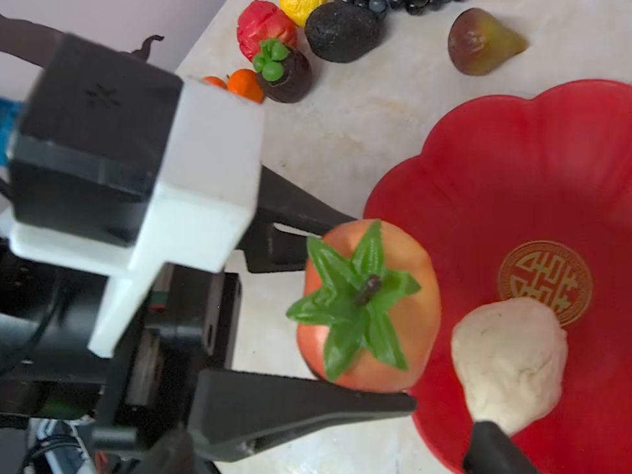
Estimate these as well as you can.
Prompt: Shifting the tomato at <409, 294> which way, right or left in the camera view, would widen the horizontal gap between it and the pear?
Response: left

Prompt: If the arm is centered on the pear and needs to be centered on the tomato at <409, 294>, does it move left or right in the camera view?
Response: left

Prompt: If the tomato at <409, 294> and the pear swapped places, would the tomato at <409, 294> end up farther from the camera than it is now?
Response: yes

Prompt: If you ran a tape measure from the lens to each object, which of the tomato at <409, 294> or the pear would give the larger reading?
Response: the pear

